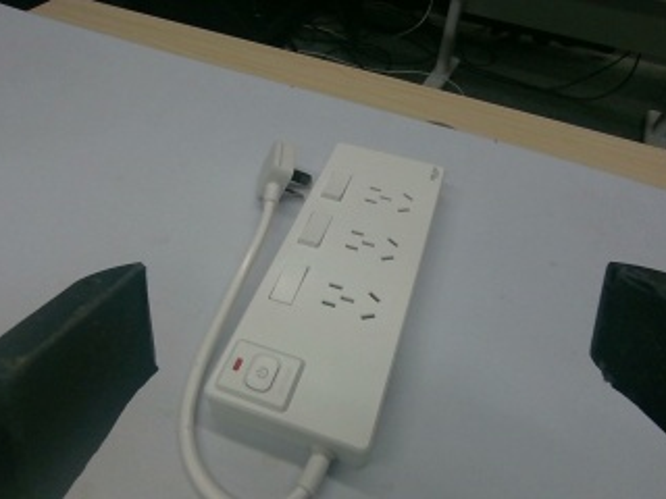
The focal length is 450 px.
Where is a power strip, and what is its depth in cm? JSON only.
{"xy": [296, 385], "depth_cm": 22.6}
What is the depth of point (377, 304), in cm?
25.8
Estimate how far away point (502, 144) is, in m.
0.395
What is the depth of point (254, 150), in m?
0.380
